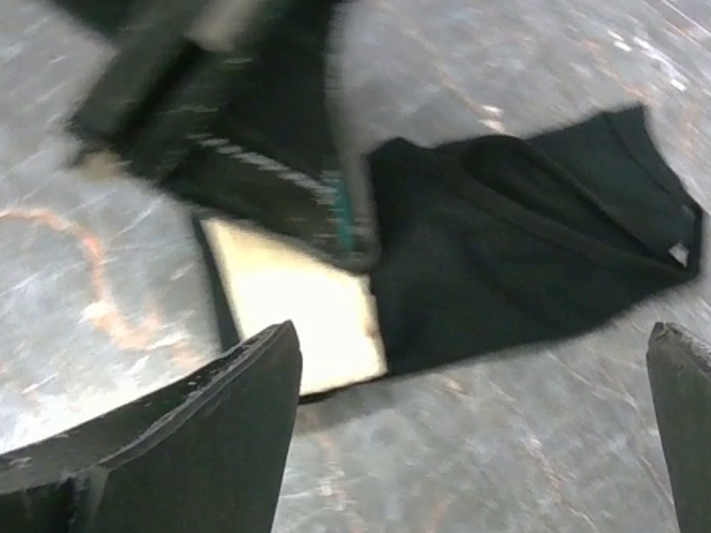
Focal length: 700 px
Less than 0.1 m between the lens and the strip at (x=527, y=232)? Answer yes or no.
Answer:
no
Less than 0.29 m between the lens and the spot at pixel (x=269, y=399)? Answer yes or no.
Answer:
yes
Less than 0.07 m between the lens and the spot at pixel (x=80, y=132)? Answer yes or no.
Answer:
no
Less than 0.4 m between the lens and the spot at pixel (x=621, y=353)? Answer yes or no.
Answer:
yes
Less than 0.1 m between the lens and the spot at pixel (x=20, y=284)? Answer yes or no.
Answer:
no
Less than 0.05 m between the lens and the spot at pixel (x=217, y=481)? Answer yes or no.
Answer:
no
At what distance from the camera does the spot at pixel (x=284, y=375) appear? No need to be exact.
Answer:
0.14 m
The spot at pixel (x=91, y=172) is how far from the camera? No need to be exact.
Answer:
0.18 m
